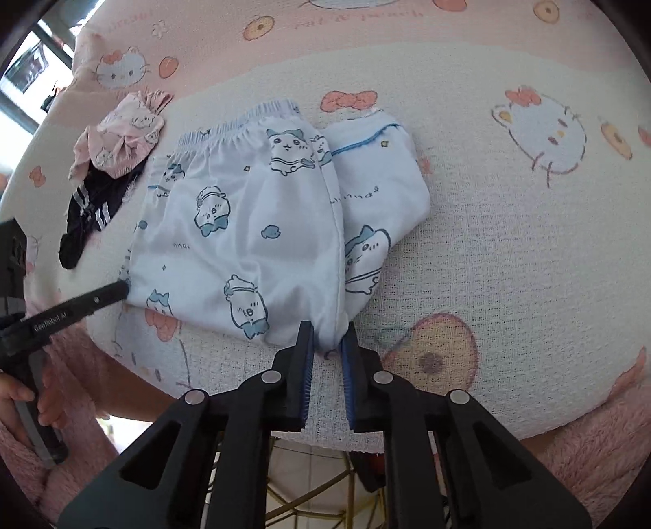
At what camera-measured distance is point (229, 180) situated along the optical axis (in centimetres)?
15.9

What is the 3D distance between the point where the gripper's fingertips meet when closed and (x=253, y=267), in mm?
54

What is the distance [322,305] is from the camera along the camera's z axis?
112 mm

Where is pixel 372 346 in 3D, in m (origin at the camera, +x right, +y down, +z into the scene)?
(0.026, 0.041, 0.127)

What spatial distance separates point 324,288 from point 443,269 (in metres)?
0.069

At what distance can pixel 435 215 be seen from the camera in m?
0.139

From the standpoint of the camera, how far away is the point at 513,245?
0.122m

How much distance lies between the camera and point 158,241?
16.8 centimetres

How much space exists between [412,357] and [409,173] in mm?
101

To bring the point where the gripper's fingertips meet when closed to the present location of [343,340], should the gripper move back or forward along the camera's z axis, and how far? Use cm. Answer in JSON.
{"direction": "back", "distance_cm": 2.7}

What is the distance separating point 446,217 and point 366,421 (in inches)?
4.87

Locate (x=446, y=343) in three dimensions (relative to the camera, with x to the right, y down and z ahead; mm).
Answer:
(65, 39, 117)

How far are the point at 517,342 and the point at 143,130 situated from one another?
0.479 m

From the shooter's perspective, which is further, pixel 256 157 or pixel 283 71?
pixel 283 71

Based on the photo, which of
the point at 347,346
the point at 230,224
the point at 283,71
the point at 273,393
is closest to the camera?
the point at 273,393

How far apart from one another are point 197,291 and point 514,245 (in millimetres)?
202

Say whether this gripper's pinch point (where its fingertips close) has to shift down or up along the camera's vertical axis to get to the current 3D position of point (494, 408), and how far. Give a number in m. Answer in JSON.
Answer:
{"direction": "down", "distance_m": 0.040}

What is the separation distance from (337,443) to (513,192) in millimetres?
197

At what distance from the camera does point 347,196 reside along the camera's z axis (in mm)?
136

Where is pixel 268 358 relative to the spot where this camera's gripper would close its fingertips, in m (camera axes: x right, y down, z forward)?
(-0.034, 0.017, 0.010)

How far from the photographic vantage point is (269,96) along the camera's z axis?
223mm

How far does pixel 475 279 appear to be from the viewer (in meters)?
0.122

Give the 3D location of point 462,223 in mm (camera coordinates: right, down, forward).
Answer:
(84, -28, 133)

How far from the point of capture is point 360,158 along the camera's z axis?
0.143m

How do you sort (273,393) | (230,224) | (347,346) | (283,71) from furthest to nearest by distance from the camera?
(283,71) → (230,224) → (347,346) → (273,393)

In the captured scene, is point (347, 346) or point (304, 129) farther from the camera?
point (304, 129)

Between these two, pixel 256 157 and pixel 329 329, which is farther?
pixel 256 157
